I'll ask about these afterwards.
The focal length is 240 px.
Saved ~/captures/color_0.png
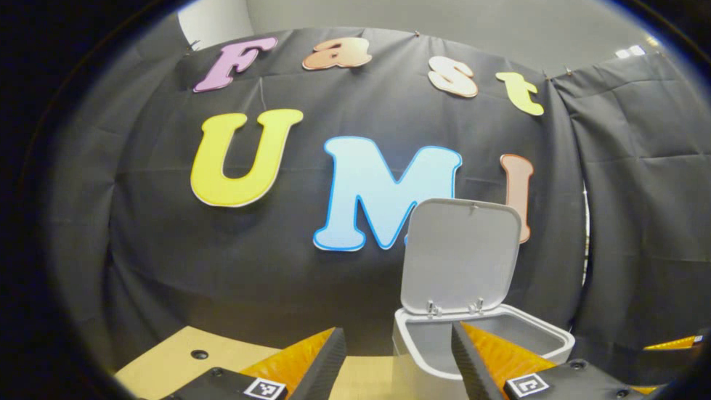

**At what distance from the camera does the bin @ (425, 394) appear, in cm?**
14.7

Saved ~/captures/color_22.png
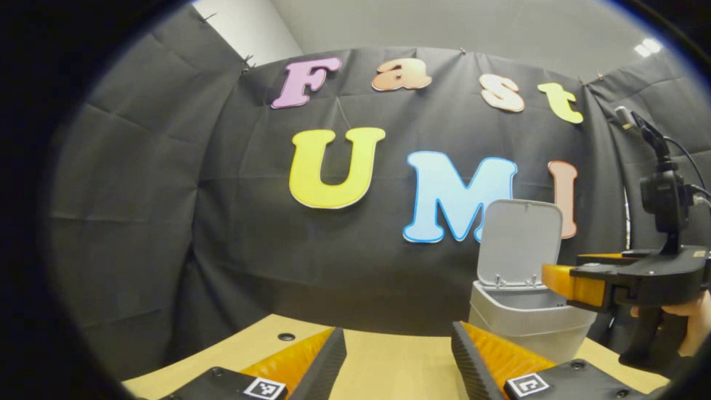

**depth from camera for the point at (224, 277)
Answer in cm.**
81.5

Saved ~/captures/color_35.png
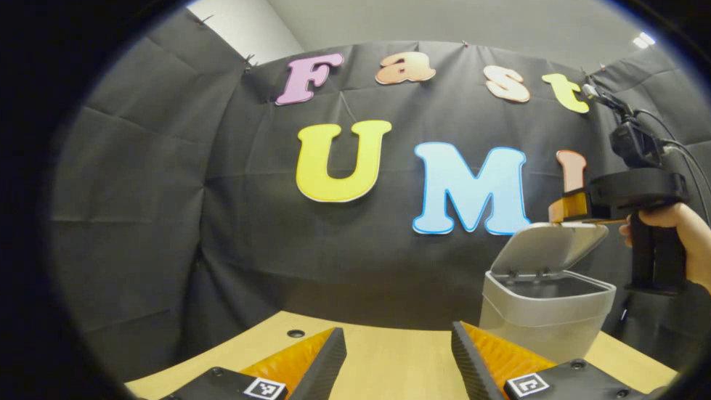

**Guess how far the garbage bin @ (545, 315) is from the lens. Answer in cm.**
20.0

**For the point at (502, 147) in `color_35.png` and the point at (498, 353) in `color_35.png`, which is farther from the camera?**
point at (502, 147) in `color_35.png`

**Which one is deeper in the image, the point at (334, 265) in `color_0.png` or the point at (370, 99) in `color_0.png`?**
point at (370, 99) in `color_0.png`

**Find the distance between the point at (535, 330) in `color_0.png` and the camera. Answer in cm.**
20.0

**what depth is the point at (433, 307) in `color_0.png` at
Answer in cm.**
31.6

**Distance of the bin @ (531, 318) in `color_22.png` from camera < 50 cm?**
Yes

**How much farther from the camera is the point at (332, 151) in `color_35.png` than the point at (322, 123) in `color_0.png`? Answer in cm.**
17.7

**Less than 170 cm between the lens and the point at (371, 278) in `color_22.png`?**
Yes

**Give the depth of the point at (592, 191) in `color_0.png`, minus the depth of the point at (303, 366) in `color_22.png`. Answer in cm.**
49.1

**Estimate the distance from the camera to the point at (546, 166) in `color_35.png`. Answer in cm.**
59.2

